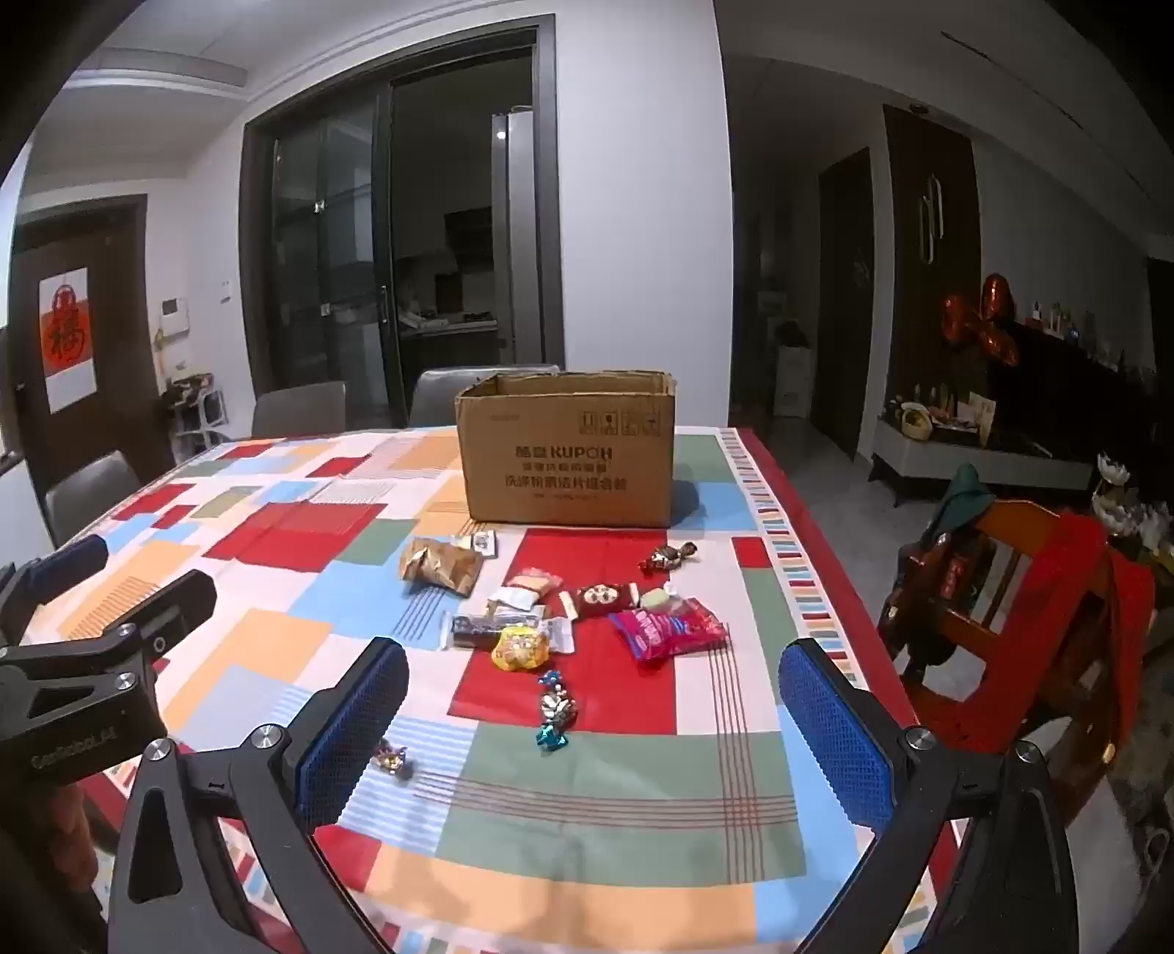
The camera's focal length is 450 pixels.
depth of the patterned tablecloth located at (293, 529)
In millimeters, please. Somewhere near 528 millimeters.
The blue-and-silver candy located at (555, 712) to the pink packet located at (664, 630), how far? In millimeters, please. 103 millimeters or so.
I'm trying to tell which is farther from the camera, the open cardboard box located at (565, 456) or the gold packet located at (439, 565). Looks like the open cardboard box.
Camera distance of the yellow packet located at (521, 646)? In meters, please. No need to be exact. 0.32 meters, roughly.
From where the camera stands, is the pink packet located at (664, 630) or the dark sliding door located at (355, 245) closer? The pink packet is nearer.
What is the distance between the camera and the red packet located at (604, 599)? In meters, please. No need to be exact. Close to 0.37 meters.
